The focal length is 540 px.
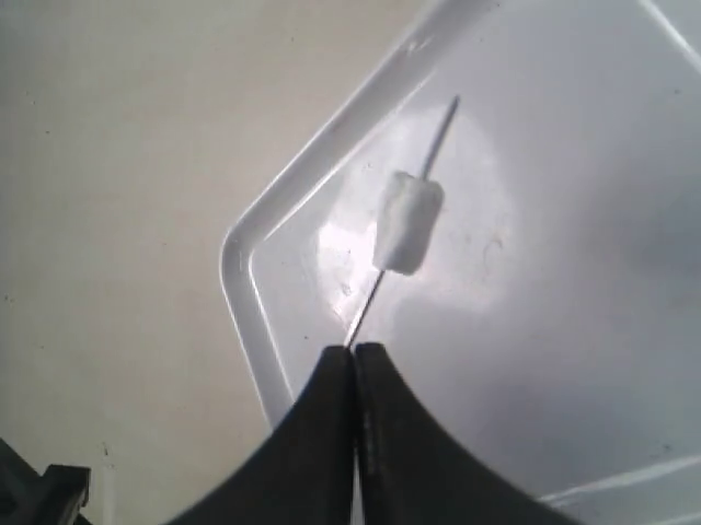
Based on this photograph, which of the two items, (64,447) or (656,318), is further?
(64,447)

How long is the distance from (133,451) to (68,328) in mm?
158

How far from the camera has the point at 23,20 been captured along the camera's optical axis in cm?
63.5

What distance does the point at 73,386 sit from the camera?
50.3 cm

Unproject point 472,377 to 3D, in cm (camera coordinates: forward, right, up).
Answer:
(21.1, 4.8, -5.3)

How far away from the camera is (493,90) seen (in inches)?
8.15

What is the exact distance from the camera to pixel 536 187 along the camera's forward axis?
194mm

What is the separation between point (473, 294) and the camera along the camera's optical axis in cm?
21.1

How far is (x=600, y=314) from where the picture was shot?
7.02 inches

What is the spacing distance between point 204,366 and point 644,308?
0.266 meters

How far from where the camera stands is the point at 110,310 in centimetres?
45.1

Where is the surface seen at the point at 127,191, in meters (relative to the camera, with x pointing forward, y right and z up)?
(0.433, -0.177, 0.039)

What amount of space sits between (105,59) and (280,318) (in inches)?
12.29

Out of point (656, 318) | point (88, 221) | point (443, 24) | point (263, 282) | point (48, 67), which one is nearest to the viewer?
point (656, 318)

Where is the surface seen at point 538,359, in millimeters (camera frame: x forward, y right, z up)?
(193, 67, -42)

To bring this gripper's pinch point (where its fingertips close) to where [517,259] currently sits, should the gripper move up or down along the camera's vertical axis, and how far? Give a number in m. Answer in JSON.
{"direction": "up", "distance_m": 0.027}

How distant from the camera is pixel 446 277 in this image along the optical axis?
0.722 ft

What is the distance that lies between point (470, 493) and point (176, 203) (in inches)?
13.64

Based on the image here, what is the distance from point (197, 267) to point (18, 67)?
0.466 m

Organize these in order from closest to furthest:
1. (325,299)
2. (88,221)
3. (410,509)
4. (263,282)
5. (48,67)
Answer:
(410,509), (325,299), (263,282), (88,221), (48,67)

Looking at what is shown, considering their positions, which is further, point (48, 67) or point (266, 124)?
point (48, 67)

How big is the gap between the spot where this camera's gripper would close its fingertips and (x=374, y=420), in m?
0.036

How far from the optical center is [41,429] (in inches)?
22.14

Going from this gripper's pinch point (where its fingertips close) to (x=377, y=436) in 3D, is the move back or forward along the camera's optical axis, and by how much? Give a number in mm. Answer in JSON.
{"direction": "back", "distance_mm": 40}

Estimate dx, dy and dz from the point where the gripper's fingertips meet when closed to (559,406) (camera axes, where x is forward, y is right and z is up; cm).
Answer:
(6.7, 7.1, -2.3)

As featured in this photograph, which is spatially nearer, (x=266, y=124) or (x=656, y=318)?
(x=656, y=318)

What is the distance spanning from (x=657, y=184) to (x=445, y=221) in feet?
0.254
